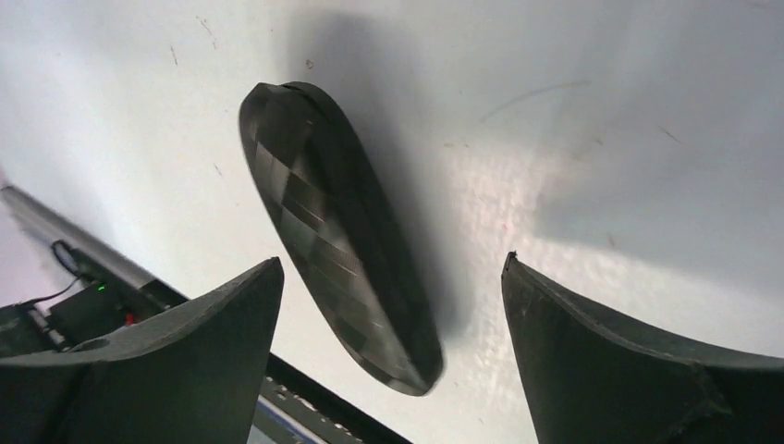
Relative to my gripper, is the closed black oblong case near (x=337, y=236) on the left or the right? For the closed black oblong case near (x=337, y=236), it's left.
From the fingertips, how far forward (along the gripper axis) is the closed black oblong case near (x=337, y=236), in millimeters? 12 millimeters more.
